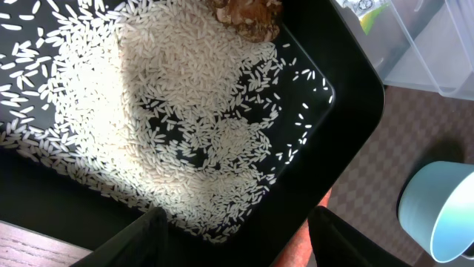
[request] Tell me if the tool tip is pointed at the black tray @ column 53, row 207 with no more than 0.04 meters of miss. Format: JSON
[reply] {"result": false}
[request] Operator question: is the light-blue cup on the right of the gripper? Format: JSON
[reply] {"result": true}
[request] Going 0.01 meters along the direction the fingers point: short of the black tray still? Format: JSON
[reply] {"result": true}
